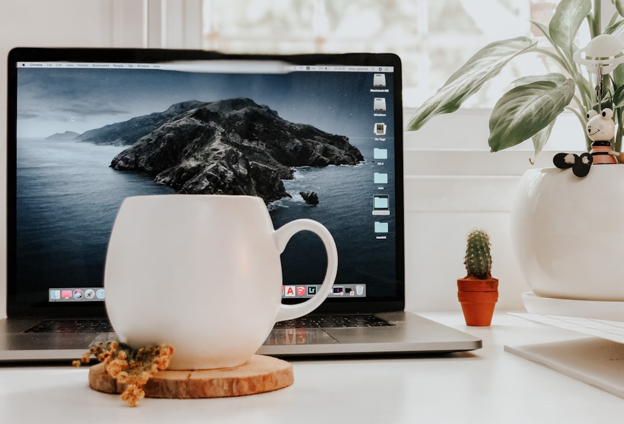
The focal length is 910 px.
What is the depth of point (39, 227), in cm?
80.9
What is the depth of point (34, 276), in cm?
79.8
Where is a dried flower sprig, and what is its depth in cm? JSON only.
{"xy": [130, 365], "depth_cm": 47.8}
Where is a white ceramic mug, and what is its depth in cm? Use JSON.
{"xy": [201, 277], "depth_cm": 48.7}
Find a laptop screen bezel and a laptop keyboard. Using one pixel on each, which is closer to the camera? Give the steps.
Laptop screen bezel: at (190, 57), depth ≈ 84.0 cm
Laptop keyboard: at (288, 323), depth ≈ 71.5 cm
Compare the depths: 71.5 < 84.0
Closer: laptop keyboard
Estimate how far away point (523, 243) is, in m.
0.68
